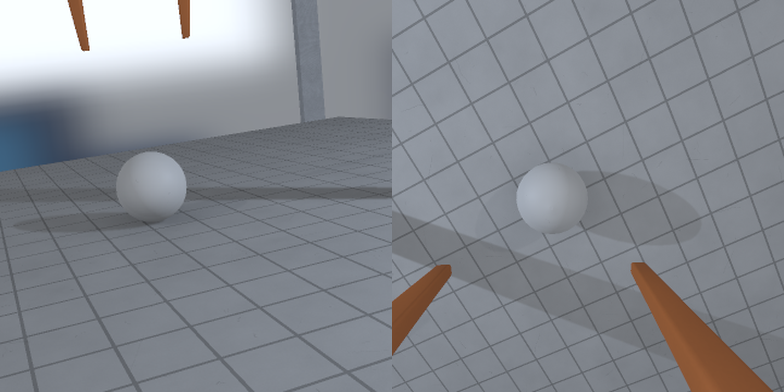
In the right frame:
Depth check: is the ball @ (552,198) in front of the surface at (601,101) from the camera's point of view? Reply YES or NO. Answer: YES.
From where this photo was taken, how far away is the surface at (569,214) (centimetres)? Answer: About 23.2 centimetres from the camera.
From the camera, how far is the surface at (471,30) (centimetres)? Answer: Maybe 24.4 centimetres.
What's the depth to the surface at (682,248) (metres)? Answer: Maybe 0.320 metres.
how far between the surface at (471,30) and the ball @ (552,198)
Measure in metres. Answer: They're about 0.177 metres apart.
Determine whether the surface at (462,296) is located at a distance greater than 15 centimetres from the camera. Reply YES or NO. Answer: YES.
